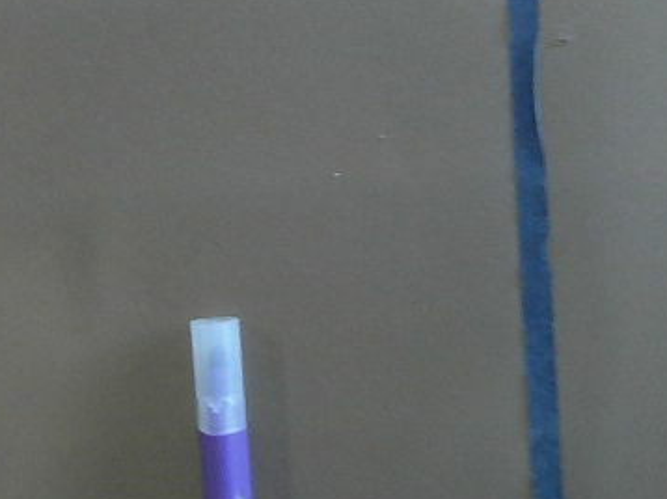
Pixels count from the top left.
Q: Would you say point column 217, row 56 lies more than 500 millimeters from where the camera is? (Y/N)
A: N
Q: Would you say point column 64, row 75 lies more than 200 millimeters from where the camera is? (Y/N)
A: Y
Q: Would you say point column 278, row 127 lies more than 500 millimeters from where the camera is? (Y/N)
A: N
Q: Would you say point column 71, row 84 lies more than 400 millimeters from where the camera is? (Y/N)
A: N
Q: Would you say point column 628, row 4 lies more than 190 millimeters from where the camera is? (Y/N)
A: Y
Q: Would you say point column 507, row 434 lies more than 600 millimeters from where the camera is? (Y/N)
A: N
